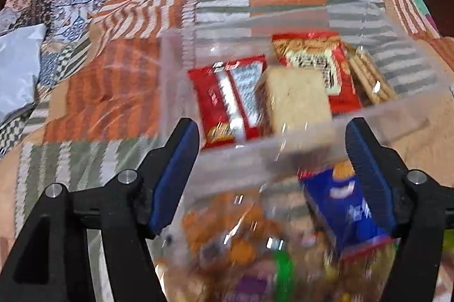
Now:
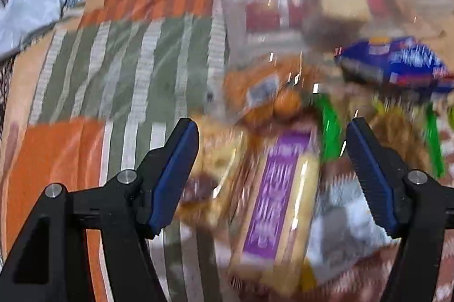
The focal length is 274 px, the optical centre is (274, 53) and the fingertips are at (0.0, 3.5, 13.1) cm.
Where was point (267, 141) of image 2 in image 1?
[228, 282]
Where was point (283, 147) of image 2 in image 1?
[240, 296]
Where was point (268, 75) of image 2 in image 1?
[220, 232]
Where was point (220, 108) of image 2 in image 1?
[181, 247]
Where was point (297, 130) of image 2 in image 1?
[256, 275]
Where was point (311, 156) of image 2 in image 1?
out of view
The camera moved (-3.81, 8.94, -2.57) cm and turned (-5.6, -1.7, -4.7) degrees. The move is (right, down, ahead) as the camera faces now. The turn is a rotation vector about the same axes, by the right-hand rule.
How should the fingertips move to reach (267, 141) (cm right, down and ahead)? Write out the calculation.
Match in image 1: (228, 282)
Lens distortion: too large to triangulate
Estimated depth ≈ 18.3 cm
Right of the camera ≈ -0.4 cm
Down from the camera ≈ 6.1 cm
From the fingertips = (right, down, depth) - fingertips = (-0.4, 6.1, 18.3) - (0.0, 3.5, 13.1) = (-0.4, 2.6, 5.2) cm
Between the fingers? no
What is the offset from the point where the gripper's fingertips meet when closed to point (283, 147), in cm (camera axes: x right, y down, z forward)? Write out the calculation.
Match in image 1: (240, 296)
Lens distortion: too large to triangulate
Estimated depth ≈ 17.5 cm
Right of the camera ≈ 0.6 cm
Down from the camera ≈ 6.3 cm
From the fingertips = (right, down, depth) - fingertips = (0.6, 6.3, 17.5) - (0.0, 3.5, 13.1) = (0.6, 2.8, 4.4) cm
Between the fingers? no
